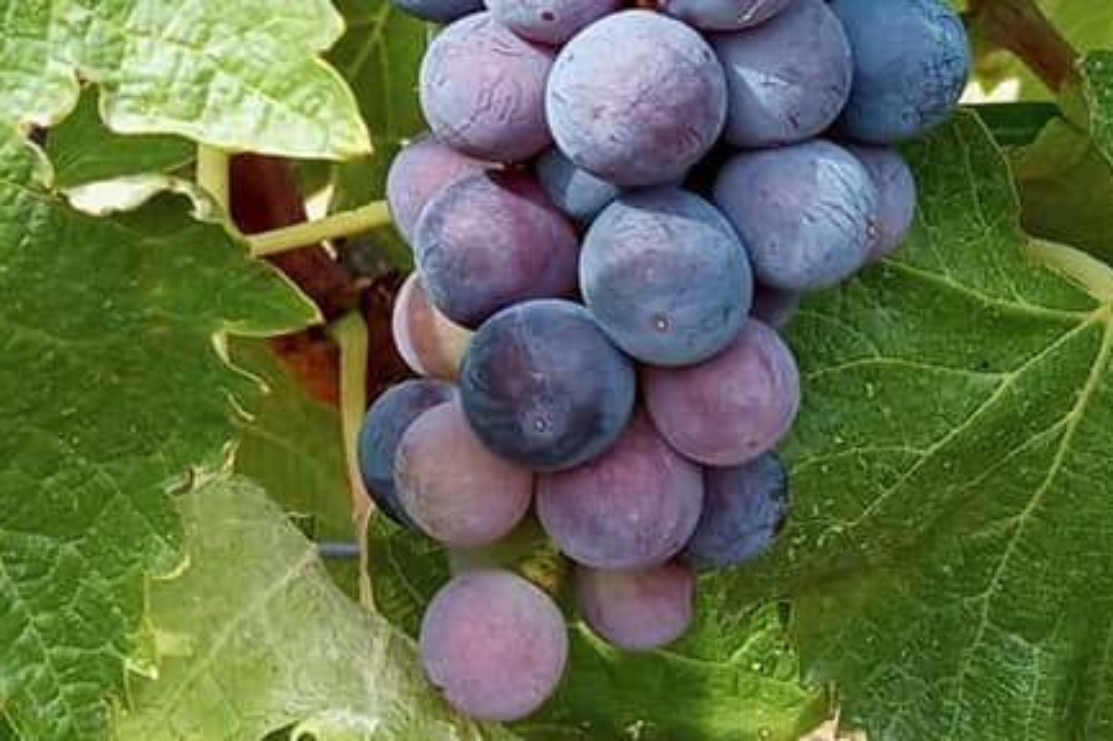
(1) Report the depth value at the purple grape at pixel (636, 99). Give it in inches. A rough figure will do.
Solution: 15
